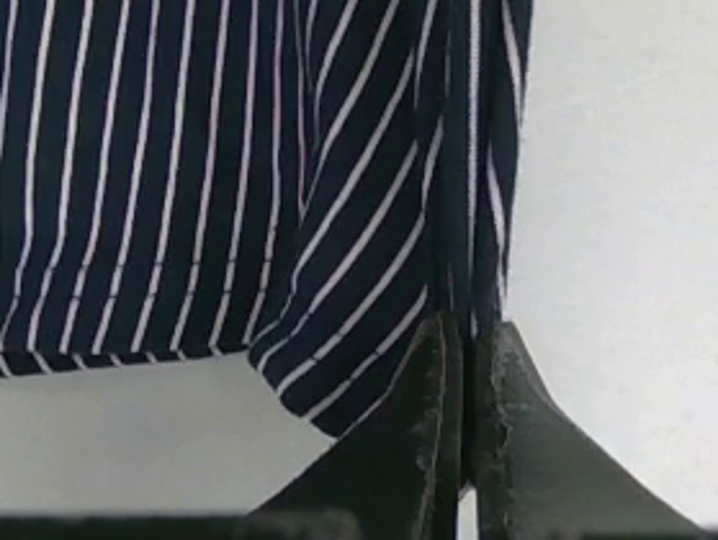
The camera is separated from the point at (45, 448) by 8.1 in.
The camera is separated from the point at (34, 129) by 7.4 in.
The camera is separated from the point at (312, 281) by 7.3 in.
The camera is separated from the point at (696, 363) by 7.6 in.
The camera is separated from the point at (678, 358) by 7.6 in.
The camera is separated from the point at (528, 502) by 3.3 in.
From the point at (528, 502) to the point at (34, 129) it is 5.3 in.
